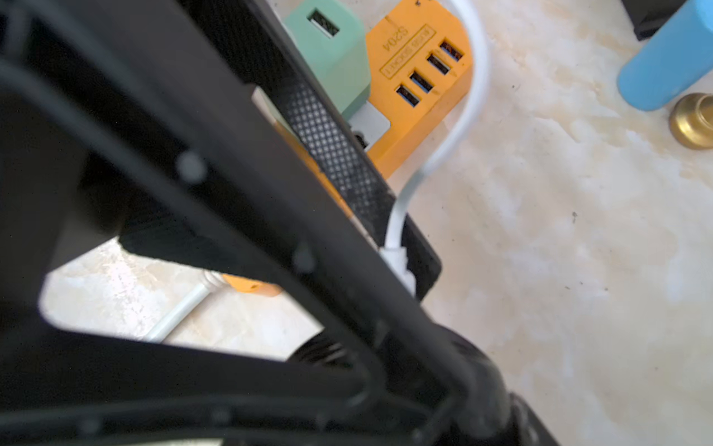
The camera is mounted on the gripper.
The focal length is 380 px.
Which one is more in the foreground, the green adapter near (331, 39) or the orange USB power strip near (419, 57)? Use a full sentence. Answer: Of the green adapter near (331, 39) and the orange USB power strip near (419, 57), nearest the camera position is the green adapter.
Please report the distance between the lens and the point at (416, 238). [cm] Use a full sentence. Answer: The camera sees the point at (416, 238) at a depth of 8.8 centimeters.
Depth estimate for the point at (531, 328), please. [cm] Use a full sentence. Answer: The estimated depth of the point at (531, 328) from the camera is 17.7 centimeters.
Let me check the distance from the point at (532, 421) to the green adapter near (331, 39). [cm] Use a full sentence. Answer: The Euclidean distance from the point at (532, 421) to the green adapter near (331, 39) measures 11.1 centimeters.
